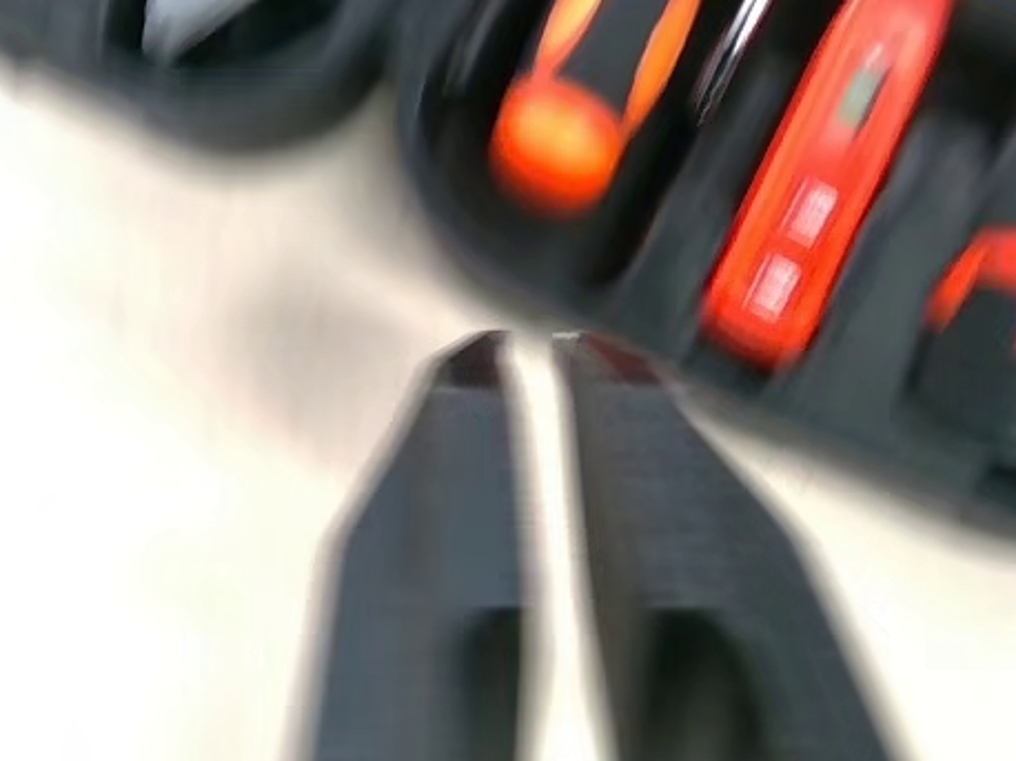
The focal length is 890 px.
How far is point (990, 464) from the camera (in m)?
0.123
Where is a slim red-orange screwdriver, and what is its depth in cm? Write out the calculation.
Position in the image: (844, 151)
Edges: (806, 69), (911, 116)
Size in the image = √((911 - 806)² + (116 - 69)²) = 115 px
Actual size ≈ 1.8 cm
Depth = focal length × actual size / size in the image = 890 × 1.8 / 115 = 13.9 cm
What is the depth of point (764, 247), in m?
0.133
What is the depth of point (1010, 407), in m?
0.125
